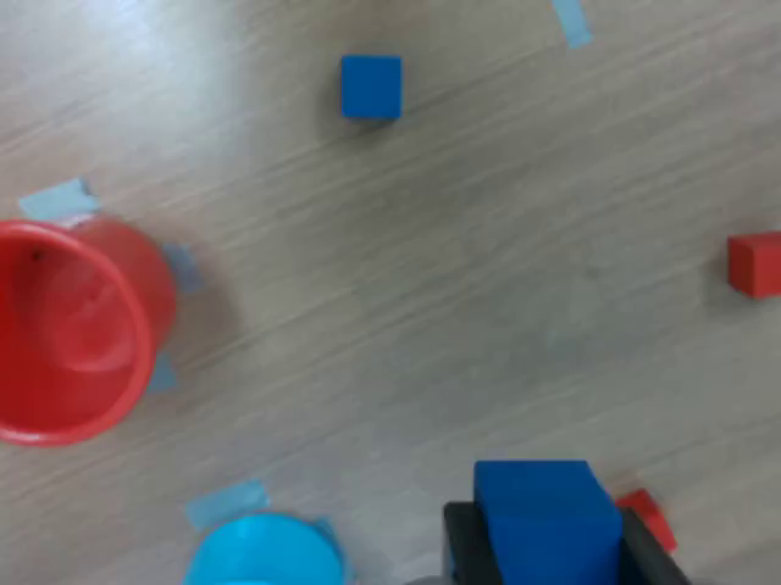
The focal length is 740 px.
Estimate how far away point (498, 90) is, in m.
0.347
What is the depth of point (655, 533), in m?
0.386
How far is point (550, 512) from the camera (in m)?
0.145
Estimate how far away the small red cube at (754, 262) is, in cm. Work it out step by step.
True size ≈ 3.1 cm
Opposite edges: (754, 234), (754, 297)
Apparent size = 297 - 234 = 63 px
Depth = focal length · true size / apparent size = 740 · 3.1 / 63 = 36.4 cm
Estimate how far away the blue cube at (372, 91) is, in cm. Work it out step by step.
True size ≈ 2.5 cm
Opposite edges: (372, 55), (372, 117)
Apparent size = 117 - 55 = 62 px
Depth = focal length · true size / apparent size = 740 · 2.5 / 62 = 29.8 cm
